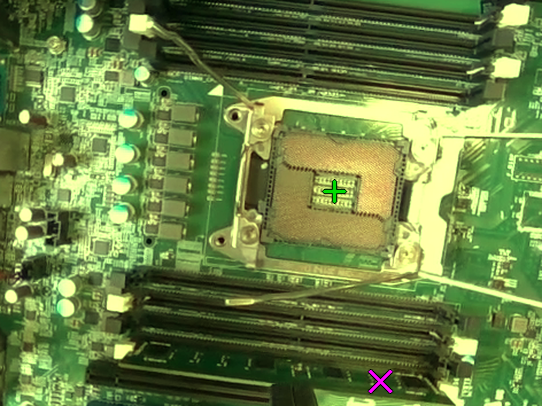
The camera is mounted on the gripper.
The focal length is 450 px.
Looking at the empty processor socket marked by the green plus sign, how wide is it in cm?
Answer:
Around 5.9 cm, I'd say.
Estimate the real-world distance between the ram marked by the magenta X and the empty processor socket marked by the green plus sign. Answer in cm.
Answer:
My estimate is 8.5 cm.
